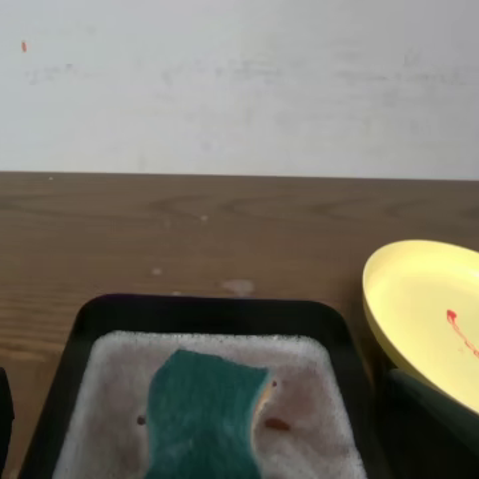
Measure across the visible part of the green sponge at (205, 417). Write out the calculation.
True span ≈ 6.2 cm
Endpoints: (146, 412), (252, 421)
Apparent span = sqrt((252 - 146)^2 + (421 - 412)^2) = 106 px
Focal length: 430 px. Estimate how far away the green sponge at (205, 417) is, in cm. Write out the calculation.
Distance = focal length * true span / apparent span = 430 * 6.2 / 106 = 25.2 cm
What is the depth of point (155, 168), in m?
0.605
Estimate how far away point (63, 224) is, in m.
0.486
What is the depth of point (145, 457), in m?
0.250
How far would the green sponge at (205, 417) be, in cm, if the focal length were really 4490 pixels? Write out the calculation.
Distance = focal length * true span / apparent span = 4490 * 6.2 / 106 = 262.6 cm
